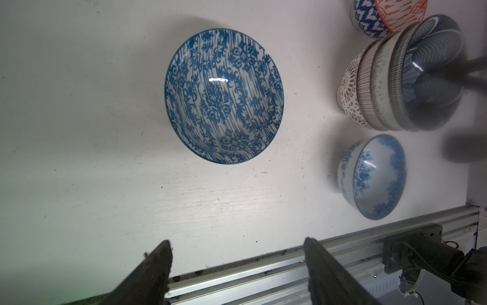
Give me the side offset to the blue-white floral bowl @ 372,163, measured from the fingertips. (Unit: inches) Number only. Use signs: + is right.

9.0

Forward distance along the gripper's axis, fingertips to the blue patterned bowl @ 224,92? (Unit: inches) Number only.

6.0

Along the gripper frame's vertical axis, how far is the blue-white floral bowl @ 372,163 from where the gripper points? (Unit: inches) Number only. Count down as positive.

2.5

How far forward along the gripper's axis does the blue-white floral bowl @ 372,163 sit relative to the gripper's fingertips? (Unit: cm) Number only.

19.0

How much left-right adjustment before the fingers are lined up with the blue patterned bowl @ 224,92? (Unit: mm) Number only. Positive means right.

-20

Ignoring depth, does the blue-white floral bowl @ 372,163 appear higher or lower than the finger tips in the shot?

higher

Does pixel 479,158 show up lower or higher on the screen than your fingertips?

higher

